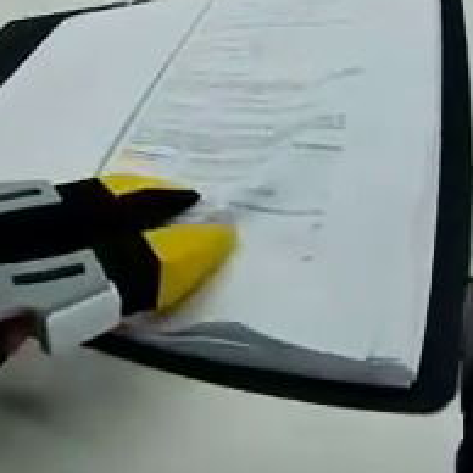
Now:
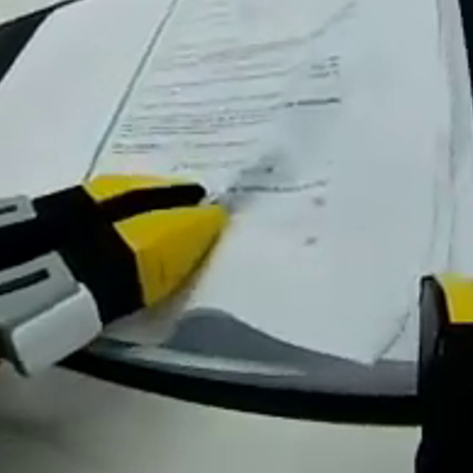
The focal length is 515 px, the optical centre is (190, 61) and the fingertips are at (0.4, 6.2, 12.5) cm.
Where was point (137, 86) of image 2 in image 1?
[149, 101]
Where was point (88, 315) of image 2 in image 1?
[114, 308]
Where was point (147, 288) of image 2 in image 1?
[163, 292]
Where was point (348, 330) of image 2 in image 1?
[343, 335]
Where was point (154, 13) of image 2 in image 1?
[170, 37]
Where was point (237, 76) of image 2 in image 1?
[243, 107]
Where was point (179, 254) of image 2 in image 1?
[196, 266]
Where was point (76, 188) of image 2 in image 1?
[93, 180]
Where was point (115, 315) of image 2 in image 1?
[133, 310]
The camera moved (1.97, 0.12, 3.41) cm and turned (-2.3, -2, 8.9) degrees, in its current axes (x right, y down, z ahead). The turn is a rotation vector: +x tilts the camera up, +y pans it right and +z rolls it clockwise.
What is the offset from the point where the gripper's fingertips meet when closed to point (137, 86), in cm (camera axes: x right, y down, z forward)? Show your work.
Match in image 1: (149, 101)
Lens distortion: small
Without the rotation = (149, 101) rotated by (2.3, 2, -8.9) degrees = (172, 85)
Shift in x = 172 - 137 = 35 px
Pixels from centre = 172 - 190 = -18 px
Depth = (focal length * move right - pixels from centre * move ahead) / shift = (515 * 1.97 - (-18) * 3.41) / 35 = (1014.55 - (-61.38)) / 35 = 1075.93 / 35 = 30.7 cm
Right of the camera = (x - centre x) * depth / focal length = (137 - 190) * 30.7 / 515 = -3.2 cm
Down from the camera = (y - centre y) * depth / focal length = (86 - 61) * 30.7 / 515 = 1.5 cm
Offset = (right, down, depth) - fingertips = (-3.2, 1.5, 30.7) - (0.4, 6.2, 12.5) = (-3.6, -4.7, 18.2) cm
Is that point where the fingertips would close? no
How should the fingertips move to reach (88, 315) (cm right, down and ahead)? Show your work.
Match in image 1: (114, 308)
Lens distortion: too large to triangulate
Depth by eye ~ 14.2 cm
Right of the camera ~ -3.1 cm
Down from the camera ~ 7.8 cm
Offset = (right, down, depth) - fingertips = (-3.1, 7.8, 14.2) - (0.4, 6.2, 12.5) = (-3.5, 1.6, 1.7) cm
Is that point where the fingertips would close? no
